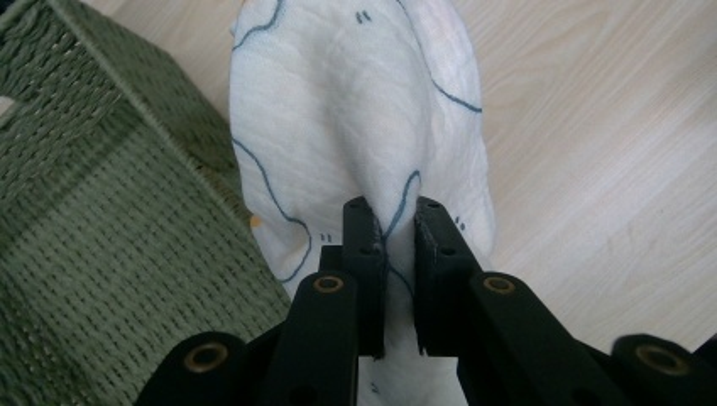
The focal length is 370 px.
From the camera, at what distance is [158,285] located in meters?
0.332

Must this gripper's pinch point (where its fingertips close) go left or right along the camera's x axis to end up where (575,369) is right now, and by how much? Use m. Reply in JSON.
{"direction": "right", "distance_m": 0.020}

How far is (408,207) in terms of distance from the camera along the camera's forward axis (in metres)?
0.093

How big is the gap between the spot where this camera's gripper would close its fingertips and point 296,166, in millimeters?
37

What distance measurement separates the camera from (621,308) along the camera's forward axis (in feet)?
0.954

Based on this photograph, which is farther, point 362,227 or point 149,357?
point 149,357

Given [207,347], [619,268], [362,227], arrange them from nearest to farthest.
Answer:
1. [207,347]
2. [362,227]
3. [619,268]

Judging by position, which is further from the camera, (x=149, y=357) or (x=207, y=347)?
(x=149, y=357)

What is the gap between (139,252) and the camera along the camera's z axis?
1.094 ft

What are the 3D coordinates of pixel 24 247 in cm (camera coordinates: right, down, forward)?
(-31.9, 4.3, 34.8)

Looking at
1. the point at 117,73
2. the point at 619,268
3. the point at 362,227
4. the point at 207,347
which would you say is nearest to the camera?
the point at 207,347

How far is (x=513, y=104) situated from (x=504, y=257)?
0.415ft

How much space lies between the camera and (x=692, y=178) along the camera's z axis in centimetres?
28.5

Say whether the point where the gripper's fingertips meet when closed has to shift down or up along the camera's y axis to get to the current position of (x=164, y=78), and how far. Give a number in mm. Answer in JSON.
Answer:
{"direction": "up", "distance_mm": 100}

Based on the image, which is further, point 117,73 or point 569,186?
point 569,186

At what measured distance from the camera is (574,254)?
0.968 ft

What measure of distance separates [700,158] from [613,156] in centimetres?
6.4

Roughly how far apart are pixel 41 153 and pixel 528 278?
0.435 metres

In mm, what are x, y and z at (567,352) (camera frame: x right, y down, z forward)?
(31, 22, 54)

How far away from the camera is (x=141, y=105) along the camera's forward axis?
0.682ft

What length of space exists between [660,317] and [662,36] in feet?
0.727

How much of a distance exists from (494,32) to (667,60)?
13.4cm

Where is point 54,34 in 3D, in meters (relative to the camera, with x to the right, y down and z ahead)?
(-0.207, -0.115, 0.248)

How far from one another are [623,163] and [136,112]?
42.1cm

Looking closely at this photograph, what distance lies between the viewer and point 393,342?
0.095 metres

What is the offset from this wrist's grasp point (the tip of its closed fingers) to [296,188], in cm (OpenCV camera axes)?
(-3.1, -1.2, 1.1)

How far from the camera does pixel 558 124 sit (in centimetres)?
29.6
